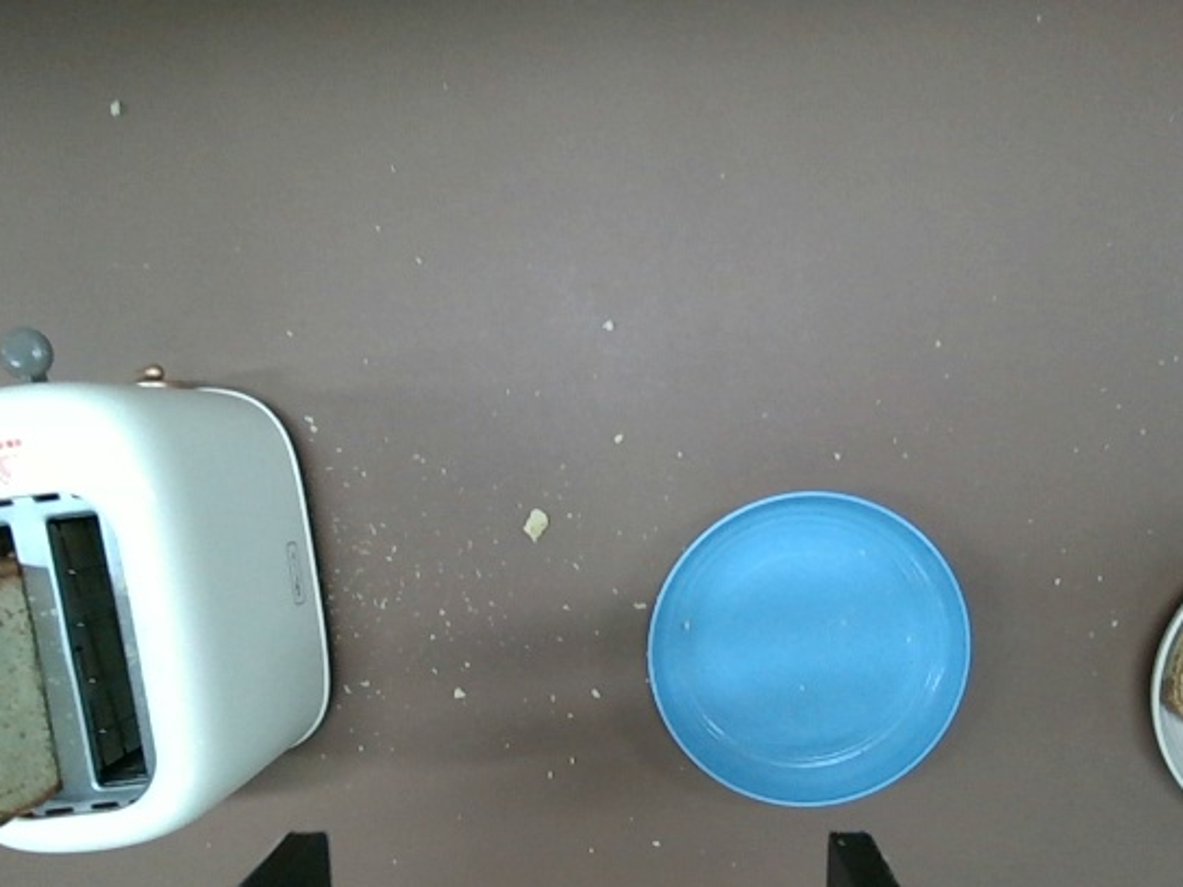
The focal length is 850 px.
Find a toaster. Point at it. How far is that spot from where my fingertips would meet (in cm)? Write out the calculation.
Where the fingertips would meet: at (583, 849), depth ≈ 16.4 cm
Toaster: at (146, 498), depth ≈ 37.9 cm
Forward = object depth - fingertip depth = 37.9 - 16.4 = 21.5 cm
Right of the fingertips ≈ -21.2 cm
Down from the fingertips ≈ -7.7 cm
Distance = sqrt(forward^2 + right^2 + down^2) = sqrt(21.5^2 + (-21.2)^2 + (-7.7)^2) = 31.2 cm
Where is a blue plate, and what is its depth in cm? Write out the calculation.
Location: (810, 635)
Opposite edges: (649, 648), (968, 648)
Span in the image = 968 - 649 = 319 px
Physical span ≈ 19.8 cm
Distance = focal length * physical span / span in the image = 850 * 19.8 / 319 = 52.8 cm
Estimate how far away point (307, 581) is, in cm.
51.8
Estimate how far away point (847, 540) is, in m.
0.526
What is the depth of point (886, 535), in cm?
52.0
